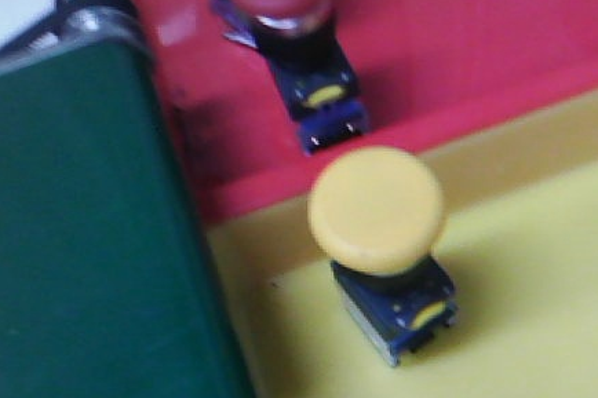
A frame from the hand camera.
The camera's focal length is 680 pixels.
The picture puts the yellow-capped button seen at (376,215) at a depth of 18.6 cm.
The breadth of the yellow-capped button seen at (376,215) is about 3.8 cm.
